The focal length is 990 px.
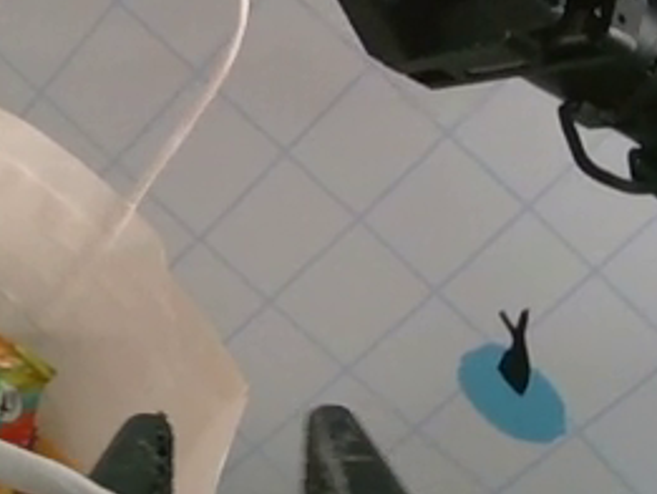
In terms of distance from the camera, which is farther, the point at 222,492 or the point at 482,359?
the point at 222,492

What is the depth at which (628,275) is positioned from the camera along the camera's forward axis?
2.117ft

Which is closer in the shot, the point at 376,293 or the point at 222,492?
the point at 376,293

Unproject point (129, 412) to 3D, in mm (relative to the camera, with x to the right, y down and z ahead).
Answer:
(-59, 48, 297)

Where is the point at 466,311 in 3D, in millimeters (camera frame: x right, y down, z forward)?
(89, 40, 667)

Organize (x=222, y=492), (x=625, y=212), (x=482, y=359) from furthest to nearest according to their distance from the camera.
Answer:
1. (x=222, y=492)
2. (x=482, y=359)
3. (x=625, y=212)

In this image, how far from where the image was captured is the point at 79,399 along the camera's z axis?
1.002 ft

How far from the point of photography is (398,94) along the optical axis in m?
0.619

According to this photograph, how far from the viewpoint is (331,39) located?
61.1 centimetres

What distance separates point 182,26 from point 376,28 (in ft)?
0.978

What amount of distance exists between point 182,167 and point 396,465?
0.255m

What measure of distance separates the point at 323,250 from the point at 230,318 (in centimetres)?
8.4

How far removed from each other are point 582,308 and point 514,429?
98mm

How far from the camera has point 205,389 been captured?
0.289 m

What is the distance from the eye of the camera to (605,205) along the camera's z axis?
63.0 centimetres

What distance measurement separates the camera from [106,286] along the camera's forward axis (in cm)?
30.6

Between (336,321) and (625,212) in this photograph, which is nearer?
(625,212)

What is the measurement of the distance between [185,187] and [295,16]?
0.138 metres

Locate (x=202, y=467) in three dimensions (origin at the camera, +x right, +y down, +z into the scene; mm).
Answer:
(-34, 58, 271)

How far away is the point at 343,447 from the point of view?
8.5cm

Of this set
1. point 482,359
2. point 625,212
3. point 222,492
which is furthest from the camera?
point 222,492

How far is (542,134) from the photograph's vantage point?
61.8 cm

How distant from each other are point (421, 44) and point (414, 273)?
32.3 cm
